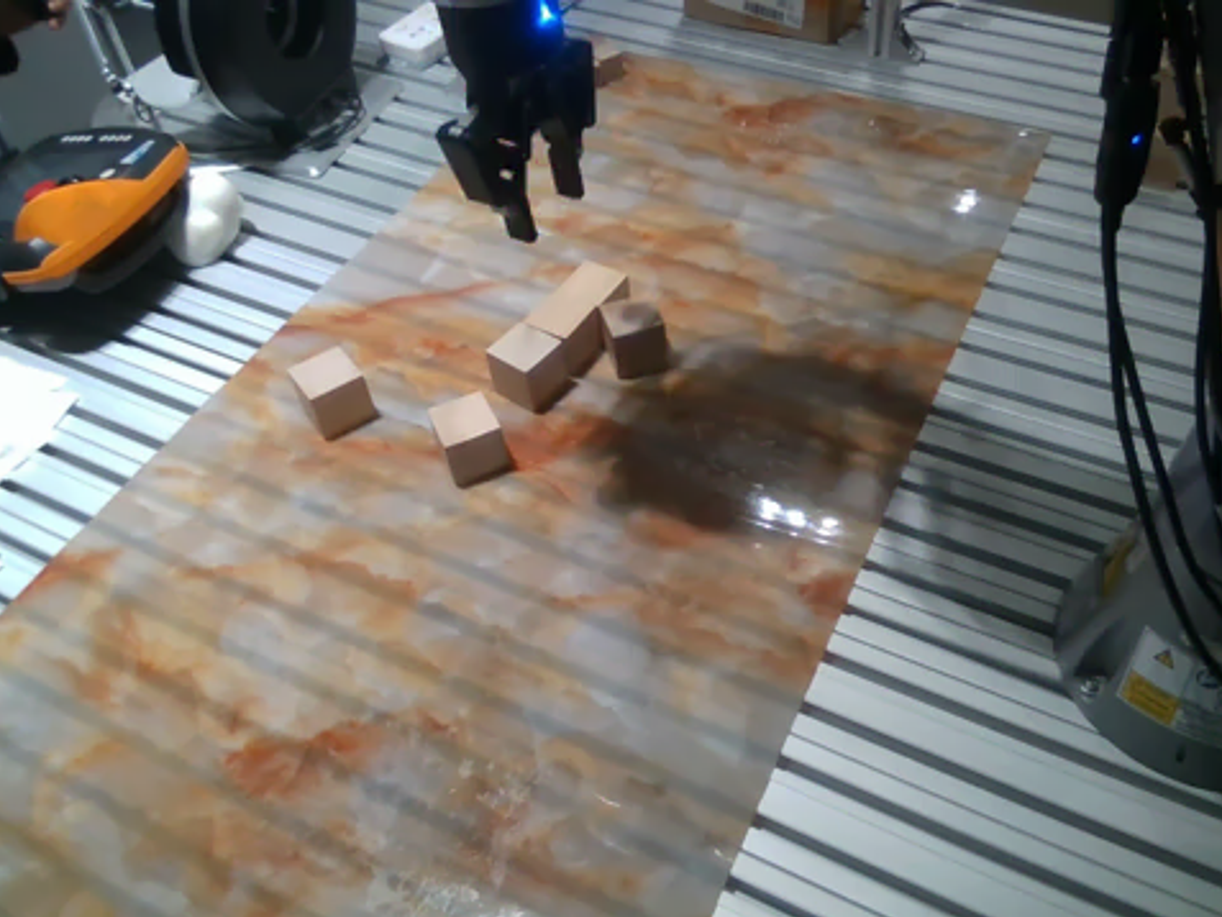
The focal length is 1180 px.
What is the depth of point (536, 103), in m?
0.774
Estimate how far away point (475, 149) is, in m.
0.735
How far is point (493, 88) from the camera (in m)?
0.736
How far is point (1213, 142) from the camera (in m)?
0.514
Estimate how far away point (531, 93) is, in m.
0.767
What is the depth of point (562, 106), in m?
0.789
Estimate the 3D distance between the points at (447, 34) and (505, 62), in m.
0.042
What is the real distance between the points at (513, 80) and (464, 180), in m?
0.071
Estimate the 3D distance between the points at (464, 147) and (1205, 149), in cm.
43.0
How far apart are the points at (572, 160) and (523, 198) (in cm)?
5.7
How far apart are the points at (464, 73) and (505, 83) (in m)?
0.026
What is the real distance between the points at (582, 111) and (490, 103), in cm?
9.8
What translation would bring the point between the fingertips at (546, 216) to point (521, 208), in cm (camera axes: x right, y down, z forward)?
-1.2, 0.3, -4.2
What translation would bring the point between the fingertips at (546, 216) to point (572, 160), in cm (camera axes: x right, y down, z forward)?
2.0, -3.7, -1.2
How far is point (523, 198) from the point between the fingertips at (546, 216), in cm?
4.7
